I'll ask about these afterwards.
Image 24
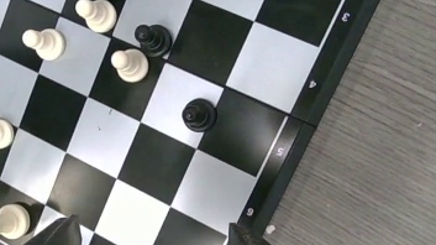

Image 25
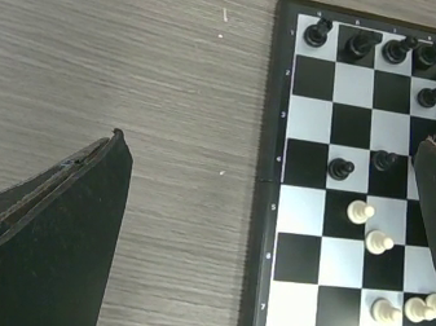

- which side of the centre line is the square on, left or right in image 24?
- Left.
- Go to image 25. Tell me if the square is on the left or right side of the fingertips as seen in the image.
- Right.
